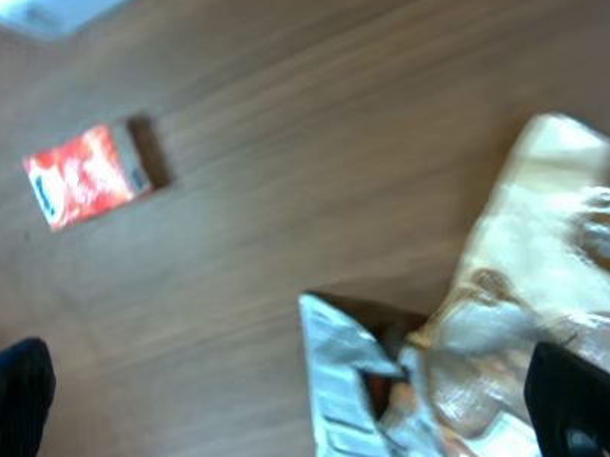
[INFO] the small red packet - width: 1.9 in.
[INFO] length of the small red packet: 2.9 in.
